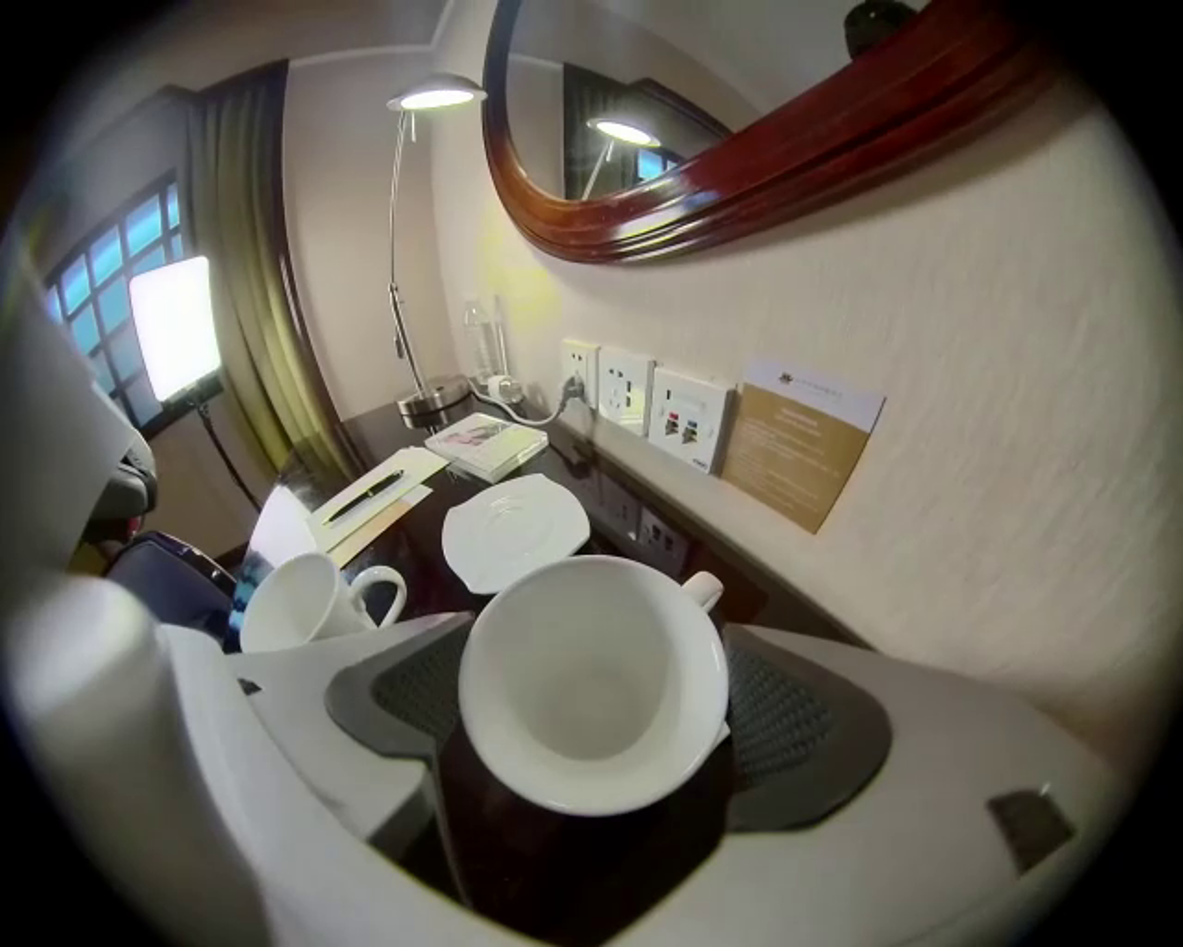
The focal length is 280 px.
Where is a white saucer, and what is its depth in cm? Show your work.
Position in the image: (524, 524)
Endpoints: (448, 563), (574, 498)
Size in pixels = √((574 - 448)² + (563 - 498)²) = 142 px
Physical size ≈ 14.3 cm
Distance from the camera = focal length · physical size / size in pixels = 280 · 14.3 / 142 = 28.2 cm
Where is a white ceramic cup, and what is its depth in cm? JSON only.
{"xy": [594, 672], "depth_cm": 8.9}
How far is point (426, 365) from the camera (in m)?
1.095
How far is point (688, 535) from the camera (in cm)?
27.4
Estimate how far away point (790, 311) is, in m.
0.151
